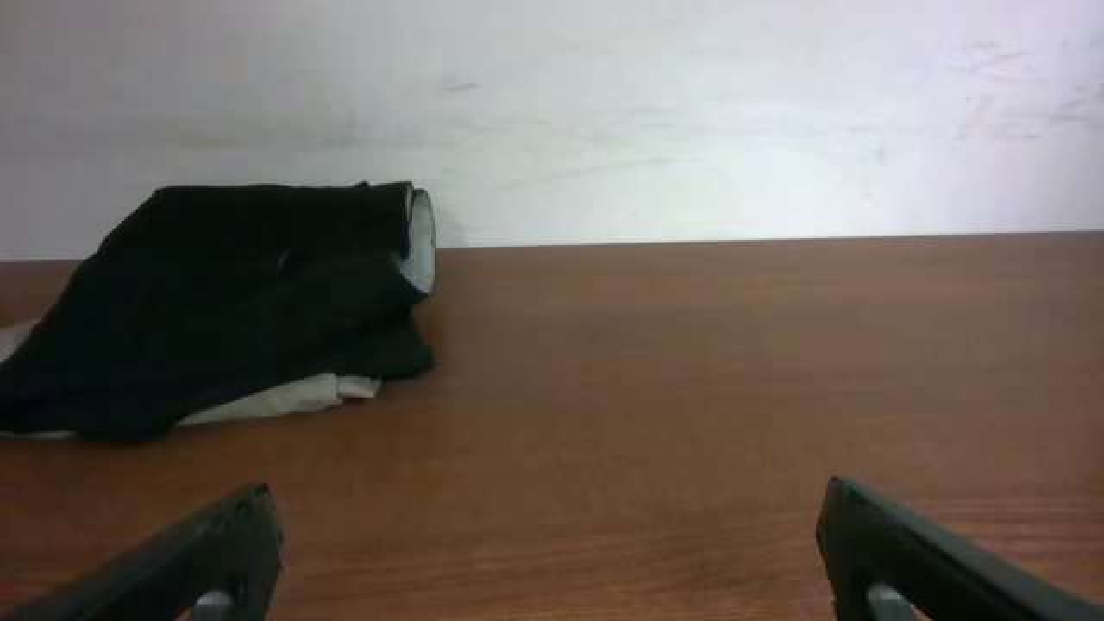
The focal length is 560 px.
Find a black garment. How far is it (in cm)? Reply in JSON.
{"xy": [242, 302], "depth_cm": 37.2}
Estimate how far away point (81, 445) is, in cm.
35.2
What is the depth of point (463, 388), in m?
0.407
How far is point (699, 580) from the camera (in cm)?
27.4
